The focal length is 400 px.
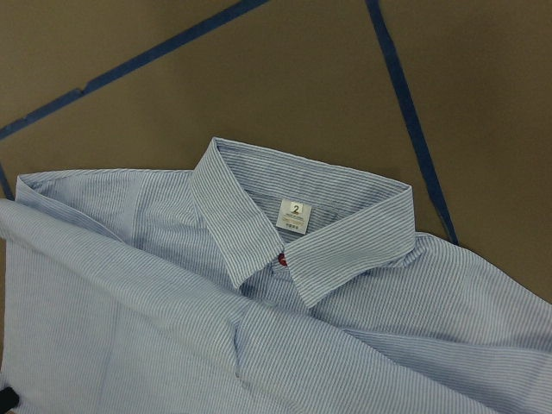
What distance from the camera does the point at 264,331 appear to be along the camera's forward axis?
12.27 inches

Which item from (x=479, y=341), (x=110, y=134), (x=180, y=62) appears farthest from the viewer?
(x=110, y=134)

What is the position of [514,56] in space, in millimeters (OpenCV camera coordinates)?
(164, -103, 275)

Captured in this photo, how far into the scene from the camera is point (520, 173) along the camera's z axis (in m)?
0.285

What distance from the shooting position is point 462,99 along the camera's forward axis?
287mm

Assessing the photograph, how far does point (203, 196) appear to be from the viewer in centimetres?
33.2

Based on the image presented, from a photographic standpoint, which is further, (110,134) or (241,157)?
(110,134)

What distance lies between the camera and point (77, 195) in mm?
372

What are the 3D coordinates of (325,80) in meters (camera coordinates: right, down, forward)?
(0.038, -0.097, 0.310)

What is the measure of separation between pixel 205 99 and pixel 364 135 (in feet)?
0.445

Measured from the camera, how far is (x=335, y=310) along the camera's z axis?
0.326m

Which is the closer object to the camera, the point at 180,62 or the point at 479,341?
the point at 479,341

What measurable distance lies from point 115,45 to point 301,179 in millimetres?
202

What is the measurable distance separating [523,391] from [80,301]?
15.20 inches

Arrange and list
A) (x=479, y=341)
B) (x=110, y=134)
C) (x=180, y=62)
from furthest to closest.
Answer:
1. (x=110, y=134)
2. (x=180, y=62)
3. (x=479, y=341)

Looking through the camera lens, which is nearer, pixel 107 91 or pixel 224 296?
pixel 224 296

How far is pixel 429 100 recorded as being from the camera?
29.3cm

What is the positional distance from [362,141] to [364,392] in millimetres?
188

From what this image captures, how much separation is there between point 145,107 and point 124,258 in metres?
0.134

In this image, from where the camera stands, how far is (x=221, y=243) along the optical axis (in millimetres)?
336

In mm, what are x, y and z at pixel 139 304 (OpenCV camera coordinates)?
(-116, 84, 337)

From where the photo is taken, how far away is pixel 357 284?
0.323 meters

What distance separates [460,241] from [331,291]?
0.348ft
